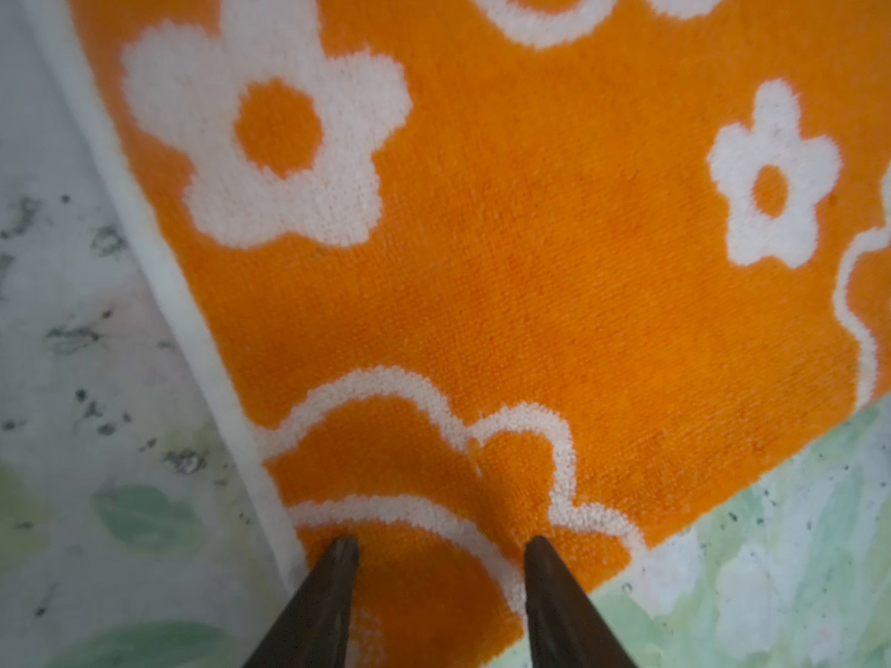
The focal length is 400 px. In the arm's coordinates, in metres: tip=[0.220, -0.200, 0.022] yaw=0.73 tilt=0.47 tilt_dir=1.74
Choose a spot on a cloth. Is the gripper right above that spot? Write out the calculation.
Cloth: pixel (542, 252)
Spot straight below the gripper: (430, 550)
Gap right in the image ≈ 0.028 m
Gap up in the image ≈ 0.070 m
Image right, in the arm's axes = (cos(yaw), sin(yaw)) = (cos(0.73), sin(0.73)) = (0.745, 0.667)
Image up, in the arm's axes = (-sin(yaw), cos(yaw)) = (-0.667, 0.745)
Move = gap right × image right + gap up × image up = 0.028 × (0.745, 0.667) + 0.070 × (-0.667, 0.745) = (-0.026, 0.071) m
Goal = tip + move = (0.220, -0.200) + (-0.026, 0.071) = (0.194, -0.129) m
Length of the move = √((-0.026)² + 0.071²) = 0.076 m
Lined up (within 0.02 m)? 0.076 ≥ 0.02, so no
